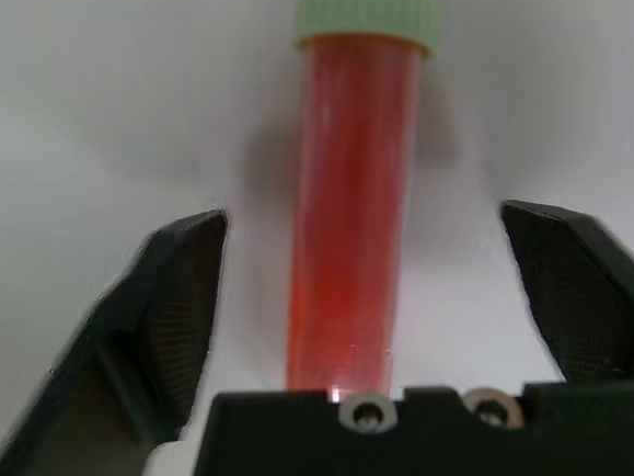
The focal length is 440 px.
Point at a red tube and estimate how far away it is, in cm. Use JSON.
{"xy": [359, 87], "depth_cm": 8.7}
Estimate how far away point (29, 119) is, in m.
0.12
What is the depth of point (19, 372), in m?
0.12
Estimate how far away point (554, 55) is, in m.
0.11
